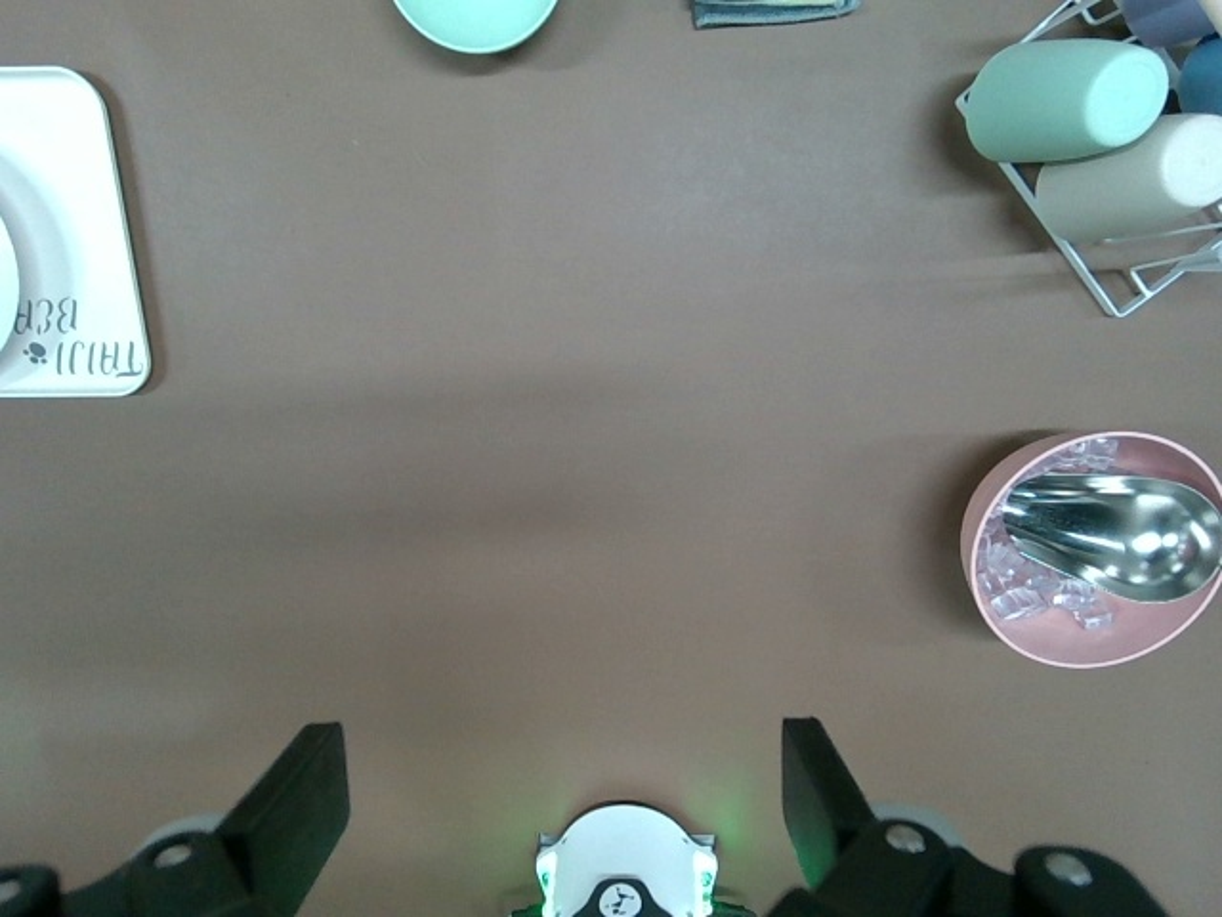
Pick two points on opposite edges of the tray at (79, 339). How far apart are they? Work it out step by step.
True size ≈ 26.7 cm
Edge pixels: (75, 73), (75, 396)
Size in pixels = 396 − 73 = 323 px
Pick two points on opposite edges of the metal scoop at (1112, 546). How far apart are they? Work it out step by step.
True size ≈ 9.5 cm
Edge pixels: (1112, 474), (1112, 591)
Size in pixels = 591 − 474 = 117 px
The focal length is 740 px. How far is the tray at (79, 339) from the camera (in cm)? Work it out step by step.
Depth = focal length × true size / size in pixels = 740 × 26.7 / 323 = 61.2 cm
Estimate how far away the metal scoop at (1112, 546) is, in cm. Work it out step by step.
Depth = focal length × true size / size in pixels = 740 × 9.5 / 117 = 60.1 cm
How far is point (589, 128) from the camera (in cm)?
59.0
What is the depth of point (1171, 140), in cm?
43.5
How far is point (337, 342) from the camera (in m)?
0.643
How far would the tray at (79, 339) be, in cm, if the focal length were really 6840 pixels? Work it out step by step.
Depth = focal length × true size / size in pixels = 6840 × 26.7 / 323 = 565.4 cm
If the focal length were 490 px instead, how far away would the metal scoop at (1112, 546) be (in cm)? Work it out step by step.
Depth = focal length × true size / size in pixels = 490 × 9.5 / 117 = 39.8 cm
